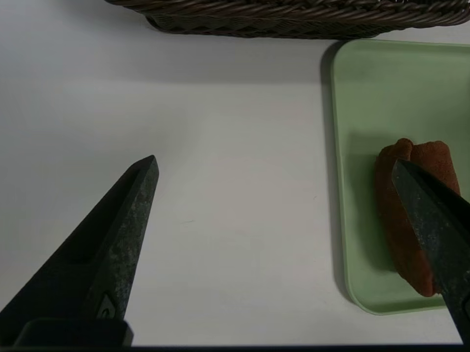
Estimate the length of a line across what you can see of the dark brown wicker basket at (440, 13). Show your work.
True size ~ 25.5 cm
Edges: (148, 19), (469, 19)
Apparent size = 469 - 148 = 321 px
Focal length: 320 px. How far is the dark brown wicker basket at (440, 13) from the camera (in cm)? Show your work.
Distance from the camera = focal length * true size / apparent size = 320 * 25.5 / 321 = 25.4 cm
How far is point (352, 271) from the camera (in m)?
0.298
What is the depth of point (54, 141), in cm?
27.1
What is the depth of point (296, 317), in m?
0.286
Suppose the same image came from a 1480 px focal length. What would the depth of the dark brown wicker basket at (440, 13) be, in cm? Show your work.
Distance from the camera = focal length * true size / apparent size = 1480 * 25.5 / 321 = 117.6 cm
